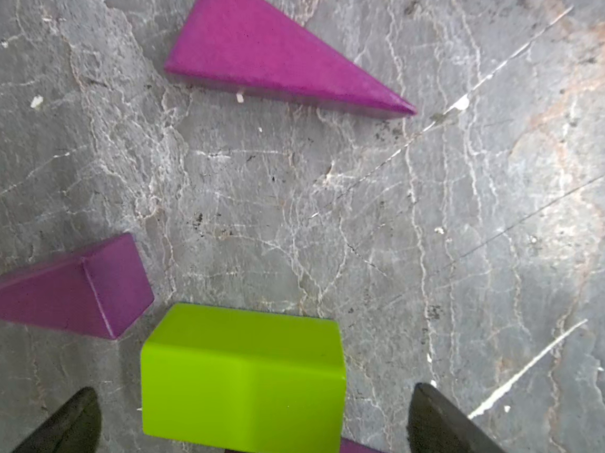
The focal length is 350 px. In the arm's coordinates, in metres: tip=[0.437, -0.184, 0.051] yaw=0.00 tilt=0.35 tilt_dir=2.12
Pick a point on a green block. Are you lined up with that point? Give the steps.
Green block: at (243, 374)
Where the gripper would land: (258, 394)
Offset right in the image: about -0.005 m
Offset up in the image: about 0.005 m
Image right, in the arm's axes = (cos(yaw), sin(yaw)) = (cos(0.00), sin(0.00)) = (1.000, 0.000)
Image up, in the arm's axes = (-sin(yaw), cos(yaw)) = (0.000, 1.000)
Move = offset right * image right + offset up * image up = -0.005 * (1.000, 0.000) + 0.005 * (0.000, 1.000) = (-0.005, 0.005) m
Goal = tip + move = (0.437, -0.184) + (-0.005, 0.005) = (0.432, -0.179) m
Distance to move = sqrt((-0.005)^2 + 0.005^2) = 0.007 m
Lined up (within 0.02 m)? 0.007 < 0.02, so yes
